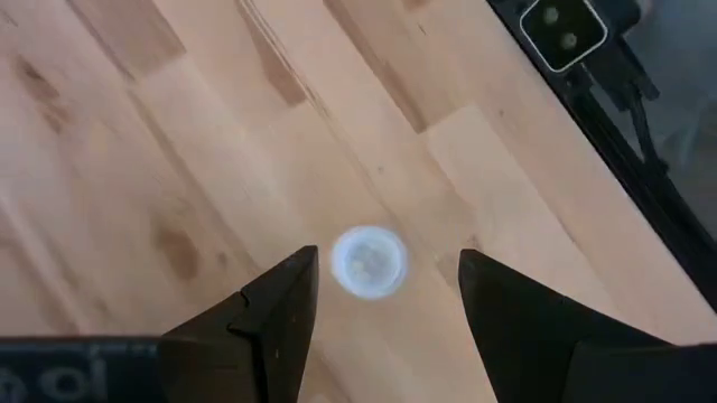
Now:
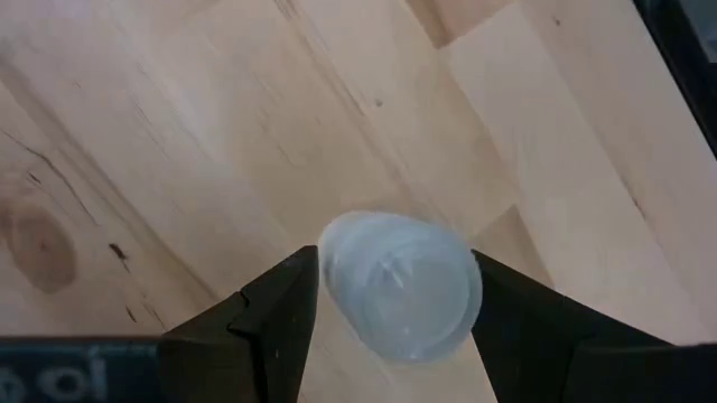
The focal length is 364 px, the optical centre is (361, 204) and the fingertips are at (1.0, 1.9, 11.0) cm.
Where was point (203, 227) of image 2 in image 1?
[271, 245]
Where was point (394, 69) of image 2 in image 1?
[390, 148]
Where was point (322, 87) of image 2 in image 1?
[344, 160]
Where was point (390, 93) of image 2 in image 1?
[388, 163]
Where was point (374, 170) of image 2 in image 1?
[376, 210]
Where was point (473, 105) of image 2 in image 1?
[443, 170]
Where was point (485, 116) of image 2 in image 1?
[452, 177]
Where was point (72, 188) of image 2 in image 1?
[199, 219]
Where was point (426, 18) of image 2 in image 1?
[410, 115]
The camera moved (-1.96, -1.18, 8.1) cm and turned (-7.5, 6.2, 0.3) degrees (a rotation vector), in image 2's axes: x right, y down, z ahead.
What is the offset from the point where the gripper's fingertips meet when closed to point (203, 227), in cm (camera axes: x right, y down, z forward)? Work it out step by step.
Same point in image 1: (271, 245)
Lens distortion: small
With the camera's turn undone = (271, 245) rotated by (7.5, -6.2, -0.3) degrees = (229, 198)
Parallax in y = 198 - 227 = -29 px
Pixels from centre = 198 - 204 = -6 px
Depth = (focal length * move down - pixels from centre * move ahead) / parallax = (364 * (-1.18) - (-6) * 8.1) / (-29) = (-429.52 - (-48.6)) / (-29) = -380.92 / (-29) = 13.1 cm
Right of the camera = (x - centre x) * depth / focal length = (203 - 361) * 13.1 / 364 = -5.7 cm
Down from the camera = (y - centre y) * depth / focal length = (227 - 204) * 13.1 / 364 = 0.8 cm
From the fingertips = (right, down, depth) - fingertips = (-5.7, 0.8, 13.1) - (1.0, 1.9, 11.0) = (-6.7, -1.1, 2.1) cm
Between the fingers? no
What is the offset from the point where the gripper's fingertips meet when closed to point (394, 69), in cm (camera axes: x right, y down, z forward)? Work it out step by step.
Same point in image 1: (390, 148)
Lens distortion: small
With the camera's turn undone = (390, 148) rotated by (7.5, -6.2, -0.3) degrees = (350, 98)
Parallax in x = 350 - 394 = -44 px
Pixels from centre = 350 - 361 = -11 px
Depth = (focal length * move right - pixels from centre * move ahead) / parallax = (364 * (-1.96) - (-11) * 8.1) / (-44) = (-713.44 - (-89.1)) / (-44) = -624.34 / (-44) = 14.2 cm
Right of the camera = (x - centre x) * depth / focal length = (394 - 361) * 14.2 / 364 = 1.3 cm
Down from the camera = (y - centre y) * depth / focal length = (69 - 204) * 14.2 / 364 = -5.3 cm
From the fingertips = (right, down, depth) - fingertips = (1.3, -5.3, 14.2) - (1.0, 1.9, 11.0) = (0.3, -7.2, 3.2) cm
Between the fingers? no
